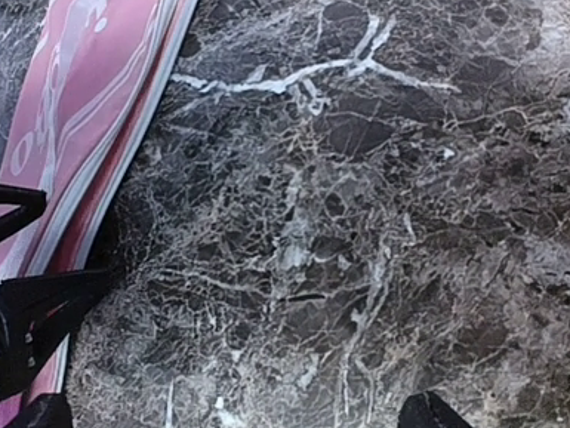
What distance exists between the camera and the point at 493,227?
0.175 m

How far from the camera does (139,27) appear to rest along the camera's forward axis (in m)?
0.286

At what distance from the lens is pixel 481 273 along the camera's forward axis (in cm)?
17.4

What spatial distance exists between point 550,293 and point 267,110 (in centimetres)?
15.3

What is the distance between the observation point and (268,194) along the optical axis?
0.761 ft

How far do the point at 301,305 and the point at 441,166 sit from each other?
81mm

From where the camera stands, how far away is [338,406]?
192 millimetres

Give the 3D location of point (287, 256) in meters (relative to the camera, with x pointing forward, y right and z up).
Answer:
(0.220, 0.001, -0.019)

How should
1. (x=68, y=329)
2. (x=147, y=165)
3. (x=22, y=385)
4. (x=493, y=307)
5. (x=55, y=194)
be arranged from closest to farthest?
(x=493, y=307), (x=22, y=385), (x=68, y=329), (x=147, y=165), (x=55, y=194)

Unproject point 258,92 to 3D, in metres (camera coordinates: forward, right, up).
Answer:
(0.248, -0.013, 0.060)

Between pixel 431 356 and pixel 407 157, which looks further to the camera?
pixel 407 157

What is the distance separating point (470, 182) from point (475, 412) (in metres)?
0.084

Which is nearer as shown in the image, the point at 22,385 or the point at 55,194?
the point at 22,385

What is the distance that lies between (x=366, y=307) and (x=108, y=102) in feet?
0.655

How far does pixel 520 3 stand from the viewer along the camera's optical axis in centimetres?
18.2

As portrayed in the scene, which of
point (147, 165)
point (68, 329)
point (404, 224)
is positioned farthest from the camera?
point (147, 165)

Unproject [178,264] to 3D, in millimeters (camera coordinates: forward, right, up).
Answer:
(254, -54, -26)

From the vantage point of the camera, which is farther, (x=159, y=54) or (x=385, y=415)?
(x=159, y=54)

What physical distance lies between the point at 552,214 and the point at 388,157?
70 millimetres

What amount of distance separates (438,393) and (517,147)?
0.094 m

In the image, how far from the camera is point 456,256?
0.181 metres

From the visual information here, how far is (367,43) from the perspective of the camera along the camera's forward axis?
219mm

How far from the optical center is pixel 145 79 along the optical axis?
28.2 cm
